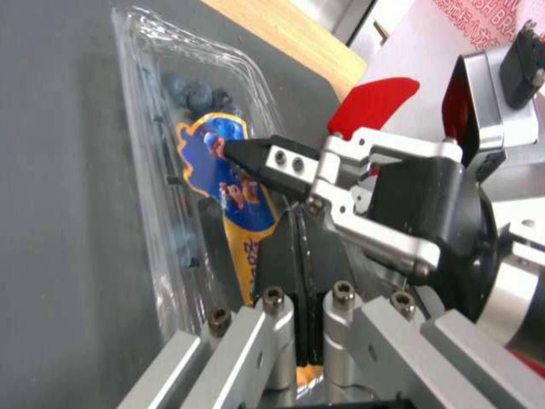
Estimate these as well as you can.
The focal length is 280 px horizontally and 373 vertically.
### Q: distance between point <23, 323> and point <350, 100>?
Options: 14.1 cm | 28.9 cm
28.9 cm

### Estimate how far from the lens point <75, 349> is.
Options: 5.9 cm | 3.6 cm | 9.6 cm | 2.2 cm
9.6 cm

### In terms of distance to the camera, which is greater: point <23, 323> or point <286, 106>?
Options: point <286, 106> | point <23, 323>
point <286, 106>

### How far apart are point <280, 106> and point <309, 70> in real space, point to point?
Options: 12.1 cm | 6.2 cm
12.1 cm

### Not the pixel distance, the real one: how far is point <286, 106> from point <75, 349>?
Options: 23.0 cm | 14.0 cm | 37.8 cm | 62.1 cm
23.0 cm

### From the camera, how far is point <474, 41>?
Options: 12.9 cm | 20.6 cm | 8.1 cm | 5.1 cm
20.6 cm

